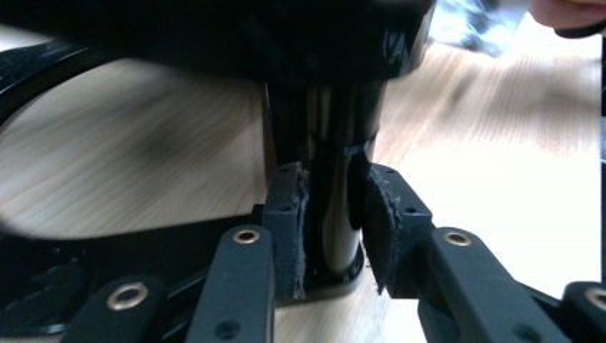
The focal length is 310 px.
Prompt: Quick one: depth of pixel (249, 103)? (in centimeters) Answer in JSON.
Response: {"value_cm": 20.9}

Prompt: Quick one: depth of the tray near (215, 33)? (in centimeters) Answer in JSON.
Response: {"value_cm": 5.3}

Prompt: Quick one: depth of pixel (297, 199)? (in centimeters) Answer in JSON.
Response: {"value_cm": 8.0}

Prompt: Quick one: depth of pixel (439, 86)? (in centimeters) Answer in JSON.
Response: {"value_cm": 22.2}

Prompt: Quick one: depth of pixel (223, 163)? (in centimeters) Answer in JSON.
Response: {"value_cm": 17.3}

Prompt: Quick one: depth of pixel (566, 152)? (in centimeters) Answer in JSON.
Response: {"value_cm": 17.7}

